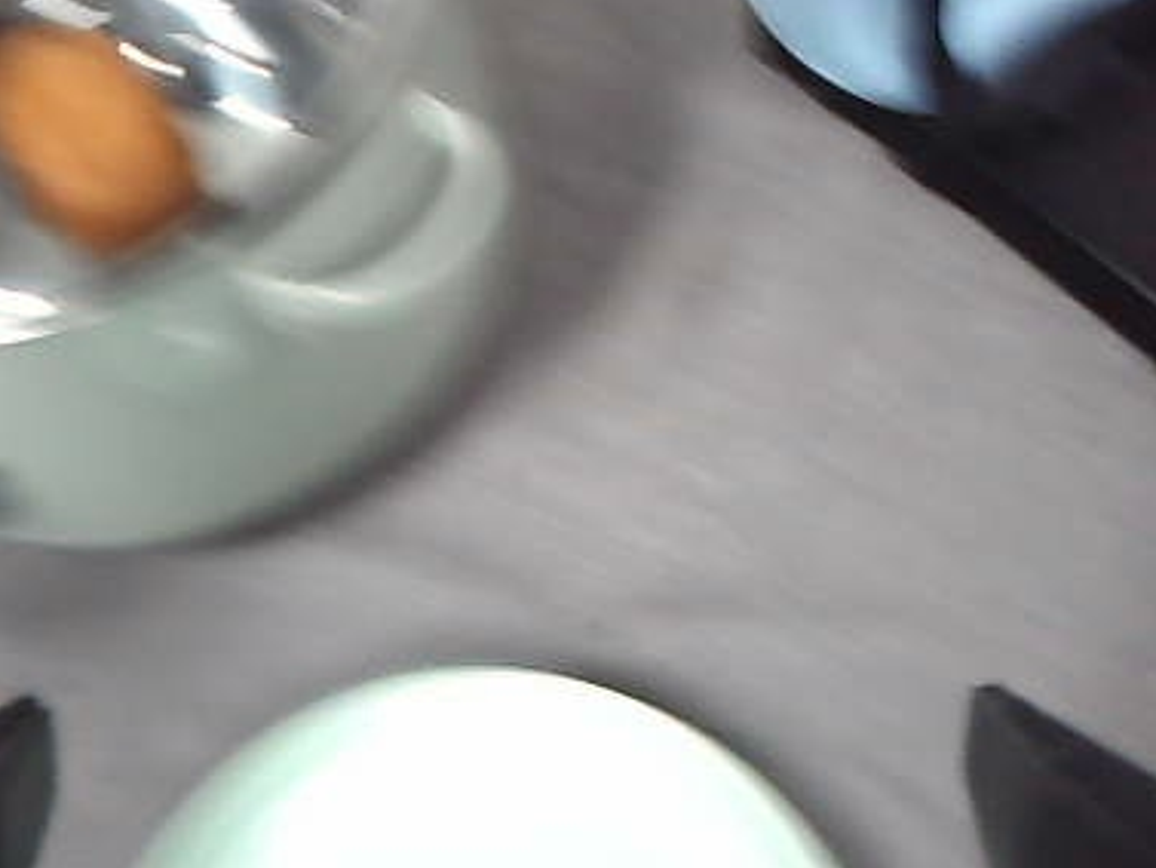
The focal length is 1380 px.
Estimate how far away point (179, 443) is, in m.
0.376
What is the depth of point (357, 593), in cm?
43.3
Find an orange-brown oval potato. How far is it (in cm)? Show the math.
Pixel: (87, 133)
Endpoints: (13, 174), (152, 85)
Span in pixels = sqrt((152 - 13)^2 + (174 - 85)^2) = 165 px
True span: about 5.2 cm
Distance from the camera = focal length * true span / span in pixels = 1380 * 5.2 / 165 = 43.5 cm
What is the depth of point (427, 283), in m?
0.364
